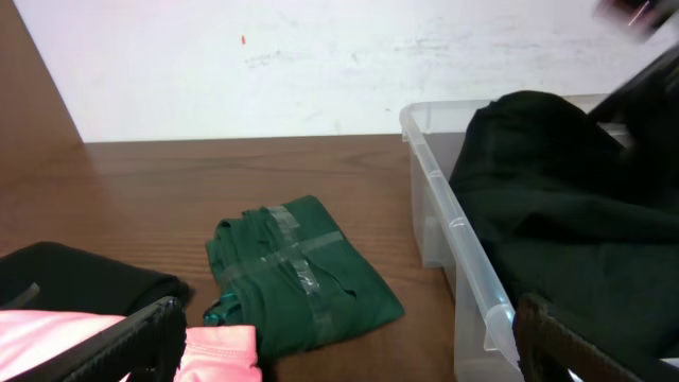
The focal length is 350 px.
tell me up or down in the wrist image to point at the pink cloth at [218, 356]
Down
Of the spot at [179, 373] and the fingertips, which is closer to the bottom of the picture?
The spot at [179, 373]
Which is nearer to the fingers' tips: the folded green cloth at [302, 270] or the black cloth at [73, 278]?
The folded green cloth
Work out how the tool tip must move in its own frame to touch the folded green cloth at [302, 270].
31 millimeters left; 107 millimeters down; 151 millimeters forward
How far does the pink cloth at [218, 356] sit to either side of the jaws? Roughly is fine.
74 millimeters left
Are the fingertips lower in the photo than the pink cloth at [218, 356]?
No
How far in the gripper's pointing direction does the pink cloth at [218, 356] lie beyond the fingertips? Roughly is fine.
Approx. 70 millimeters
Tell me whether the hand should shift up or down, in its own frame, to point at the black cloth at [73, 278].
Down
